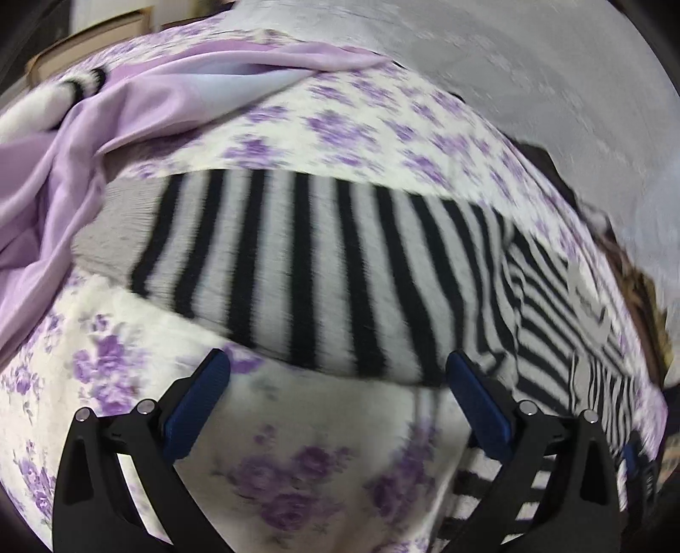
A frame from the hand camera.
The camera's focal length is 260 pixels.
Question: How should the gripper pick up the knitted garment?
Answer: Gently, without snagging the knit

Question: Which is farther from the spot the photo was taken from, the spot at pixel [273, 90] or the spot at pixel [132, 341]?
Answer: spot at pixel [273, 90]

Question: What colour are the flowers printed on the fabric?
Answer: The printed flowers are purple.

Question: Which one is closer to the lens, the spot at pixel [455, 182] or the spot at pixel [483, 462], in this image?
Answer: spot at pixel [483, 462]

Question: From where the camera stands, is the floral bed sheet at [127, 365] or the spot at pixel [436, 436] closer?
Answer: floral bed sheet at [127, 365]

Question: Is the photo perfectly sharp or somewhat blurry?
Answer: Somewhat blurry

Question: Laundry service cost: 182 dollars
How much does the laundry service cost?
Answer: 182 dollars

